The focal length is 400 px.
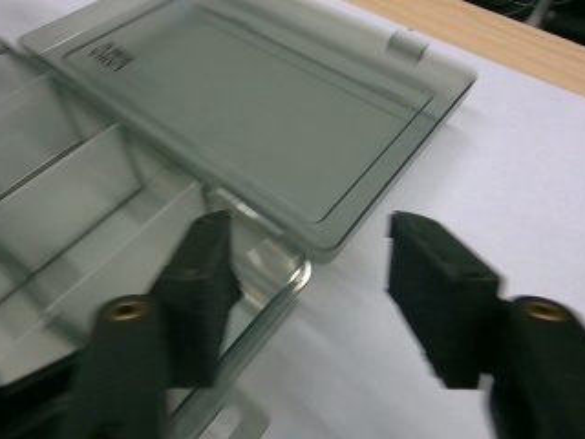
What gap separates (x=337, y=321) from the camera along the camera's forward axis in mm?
162

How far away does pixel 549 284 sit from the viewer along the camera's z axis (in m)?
0.175

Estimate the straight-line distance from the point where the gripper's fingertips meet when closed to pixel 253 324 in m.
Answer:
0.030

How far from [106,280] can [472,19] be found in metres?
0.341

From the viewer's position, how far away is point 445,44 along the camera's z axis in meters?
0.269

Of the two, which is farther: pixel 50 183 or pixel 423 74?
pixel 423 74

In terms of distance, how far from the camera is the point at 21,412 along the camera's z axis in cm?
5.5

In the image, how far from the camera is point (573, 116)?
232 mm

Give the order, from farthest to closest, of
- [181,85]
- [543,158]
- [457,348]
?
[181,85]
[543,158]
[457,348]

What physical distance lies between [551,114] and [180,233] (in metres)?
0.220

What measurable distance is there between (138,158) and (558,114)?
0.762 feet

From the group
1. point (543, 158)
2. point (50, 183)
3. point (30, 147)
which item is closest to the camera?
point (50, 183)

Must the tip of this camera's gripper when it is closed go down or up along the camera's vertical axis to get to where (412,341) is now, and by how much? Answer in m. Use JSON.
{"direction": "down", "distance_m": 0.042}

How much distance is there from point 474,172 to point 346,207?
73mm

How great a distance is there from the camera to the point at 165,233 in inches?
5.29

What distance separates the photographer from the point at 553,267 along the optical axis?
0.179 metres

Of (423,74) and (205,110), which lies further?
(423,74)

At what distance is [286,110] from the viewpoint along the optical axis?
227 millimetres

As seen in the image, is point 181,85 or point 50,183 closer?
point 50,183

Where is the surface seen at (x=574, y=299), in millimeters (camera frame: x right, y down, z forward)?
(119, 34, 171)

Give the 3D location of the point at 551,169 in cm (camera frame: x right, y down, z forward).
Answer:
(13.4, -2.6, 21.0)

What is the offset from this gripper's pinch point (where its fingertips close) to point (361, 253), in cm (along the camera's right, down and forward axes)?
(2.6, 0.9, 6.7)

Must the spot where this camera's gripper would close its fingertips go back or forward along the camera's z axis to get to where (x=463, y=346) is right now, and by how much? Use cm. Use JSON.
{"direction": "back", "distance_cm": 4.1}

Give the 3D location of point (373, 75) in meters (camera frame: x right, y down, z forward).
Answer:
(0.050, -0.089, 0.247)

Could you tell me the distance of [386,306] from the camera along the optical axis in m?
0.167

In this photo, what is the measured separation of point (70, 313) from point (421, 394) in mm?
125

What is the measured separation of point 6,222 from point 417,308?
144 millimetres
